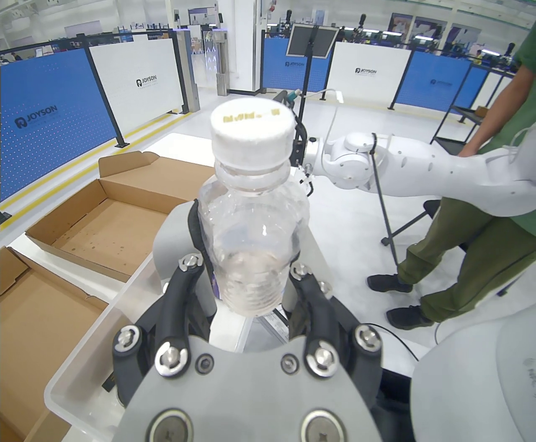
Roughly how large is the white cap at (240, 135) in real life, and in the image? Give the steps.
True span ≈ 3.0 cm
Edges: (212, 137), (293, 133)
Span in pixels = √((293 − 212)² + (137 − 133)²) = 81 px
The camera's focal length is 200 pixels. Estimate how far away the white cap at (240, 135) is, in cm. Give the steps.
Distance = focal length × true span ÷ span in pixels = 200 × 3.0 ÷ 81 = 7.4 cm
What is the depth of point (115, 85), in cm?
227.0
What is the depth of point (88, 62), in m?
1.893
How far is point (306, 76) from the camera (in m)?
2.005
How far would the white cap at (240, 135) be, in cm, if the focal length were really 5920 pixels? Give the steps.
Distance = focal length × true span ÷ span in pixels = 5920 × 3.0 ÷ 81 = 219.3 cm
